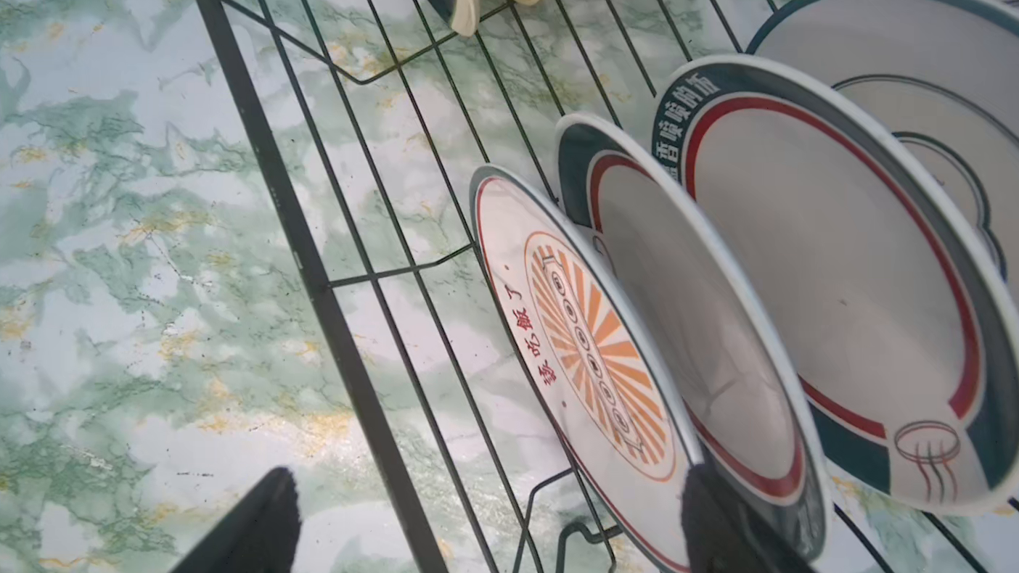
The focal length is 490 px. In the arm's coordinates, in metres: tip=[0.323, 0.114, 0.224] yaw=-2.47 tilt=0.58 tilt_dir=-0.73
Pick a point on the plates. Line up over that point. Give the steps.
Plates: at (596, 348)
Spot straight below the gripper: (516, 348)
Offset right in the picture ≈ 0.033 m
Offset up in the picture ≈ 0.014 m
Picture right, in the arm's axes = (cos(yaw), sin(yaw)) = (cos(-2.47), sin(-2.47)) = (-0.783, -0.622)
Picture up, in the arm's axes = (-sin(yaw), cos(yaw)) = (0.622, -0.783)
Move = offset right × picture right + offset up × picture up = 0.033 × (-0.783, -0.622) + 0.014 × (0.622, -0.783) = (-0.017, -0.031) m
Target = tip + move = (0.323, 0.114) + (-0.017, -0.031) = (0.306, 0.083) m
Length of the move = √((-0.017)² + (-0.031)²) = 0.035 m
Lined up to begin with (within 0.02 m)? 0.035 ≥ 0.02, so no
